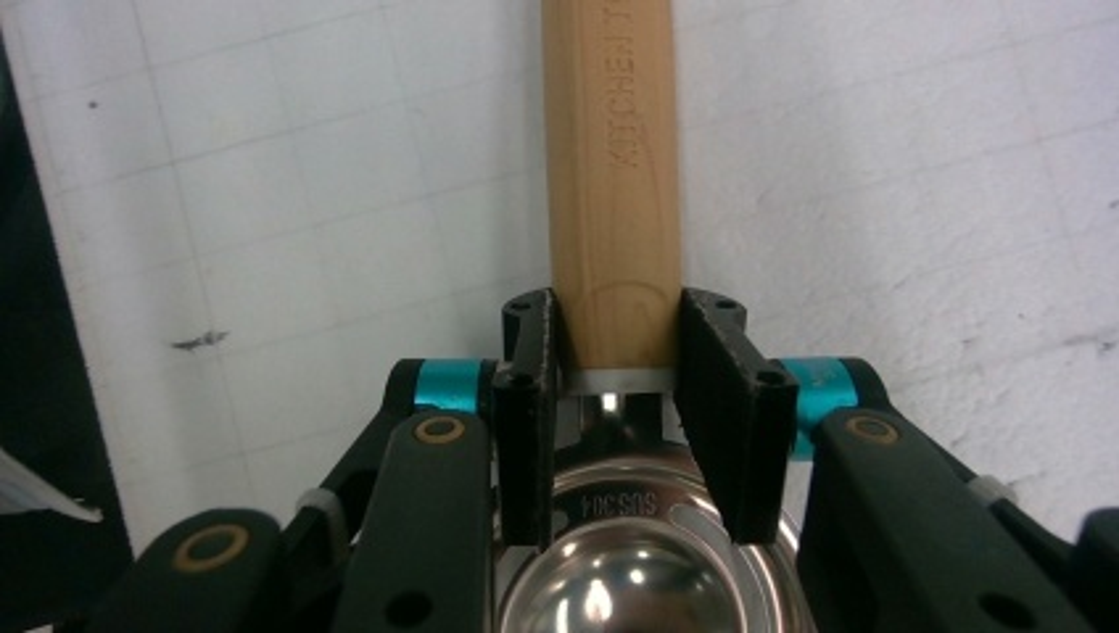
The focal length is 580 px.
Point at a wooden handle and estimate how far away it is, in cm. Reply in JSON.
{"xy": [608, 35], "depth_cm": 8.4}
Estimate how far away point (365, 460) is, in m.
0.070
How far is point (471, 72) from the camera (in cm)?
11.2
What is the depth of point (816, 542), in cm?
6.7
